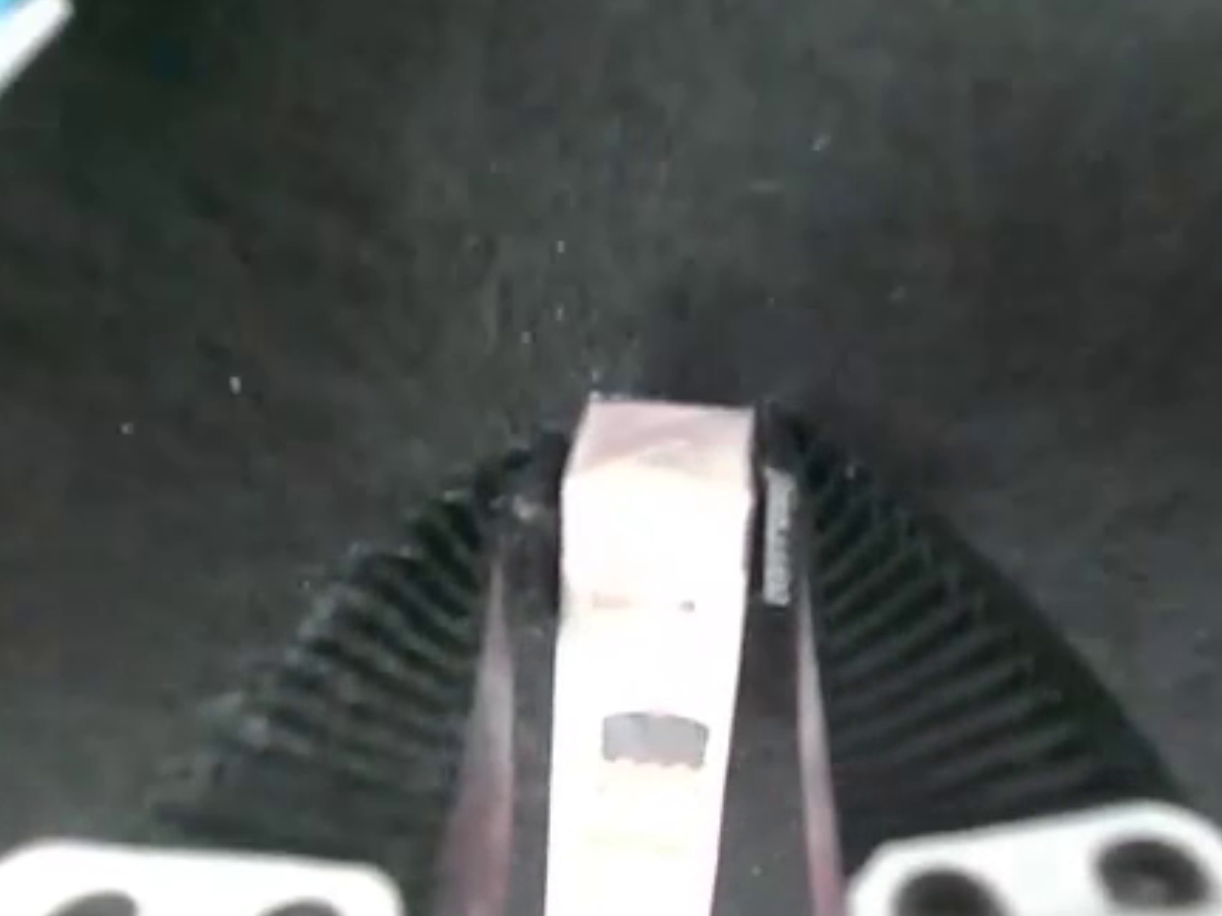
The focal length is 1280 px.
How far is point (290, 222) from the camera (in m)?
0.132
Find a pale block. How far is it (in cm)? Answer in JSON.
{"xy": [650, 707], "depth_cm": 12.9}
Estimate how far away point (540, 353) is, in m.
0.138
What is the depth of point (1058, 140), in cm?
12.2
